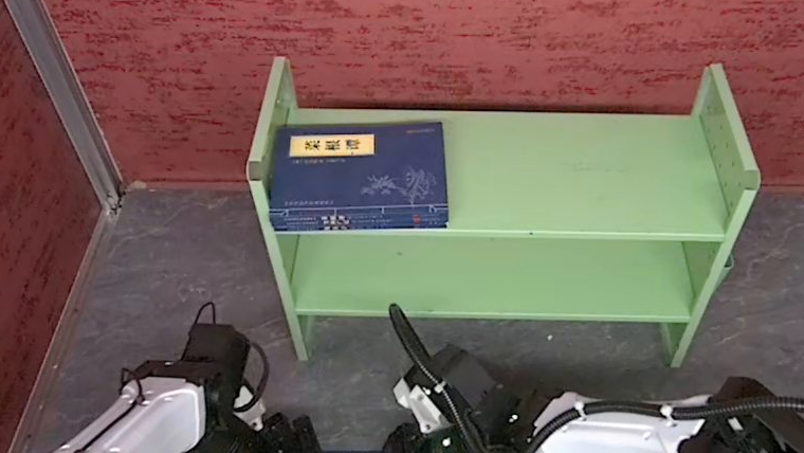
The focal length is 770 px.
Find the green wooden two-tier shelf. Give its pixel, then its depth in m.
(548, 217), 0.820 m
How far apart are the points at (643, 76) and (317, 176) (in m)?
0.531
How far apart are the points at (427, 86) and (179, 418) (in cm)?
65.2
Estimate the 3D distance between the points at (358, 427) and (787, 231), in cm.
72.5
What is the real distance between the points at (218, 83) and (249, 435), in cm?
56.1
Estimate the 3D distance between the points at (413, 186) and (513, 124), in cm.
19.0
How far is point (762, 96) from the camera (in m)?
1.127
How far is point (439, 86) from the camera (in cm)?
111.0
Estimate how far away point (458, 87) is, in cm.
111.3
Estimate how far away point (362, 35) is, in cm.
104.5
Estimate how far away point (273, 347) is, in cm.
104.5
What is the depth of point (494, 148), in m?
0.906
